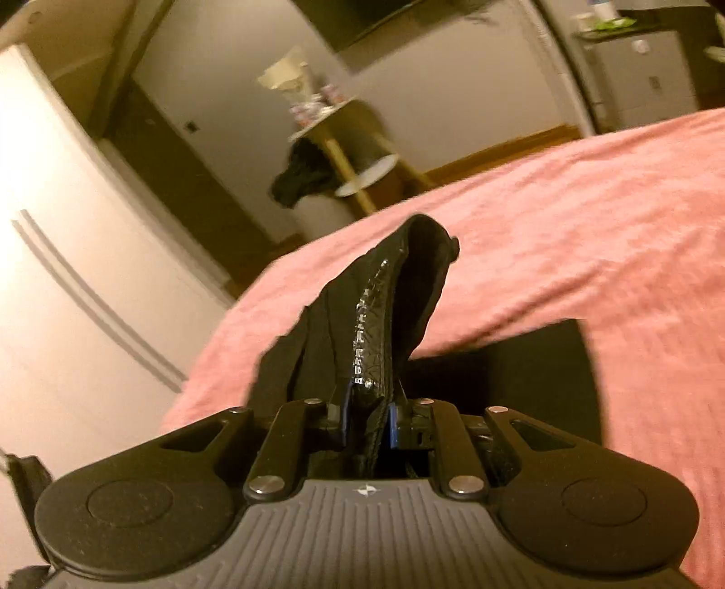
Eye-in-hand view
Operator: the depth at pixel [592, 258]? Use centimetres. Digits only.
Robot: 26.0
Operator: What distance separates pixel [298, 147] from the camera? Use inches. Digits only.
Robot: 71.2
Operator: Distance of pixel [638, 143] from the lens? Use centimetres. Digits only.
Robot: 30.2
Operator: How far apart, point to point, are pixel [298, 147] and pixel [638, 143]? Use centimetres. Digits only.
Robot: 184.3
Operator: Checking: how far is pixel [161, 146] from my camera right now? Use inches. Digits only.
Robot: 88.4
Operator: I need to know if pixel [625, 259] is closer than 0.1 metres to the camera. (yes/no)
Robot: no
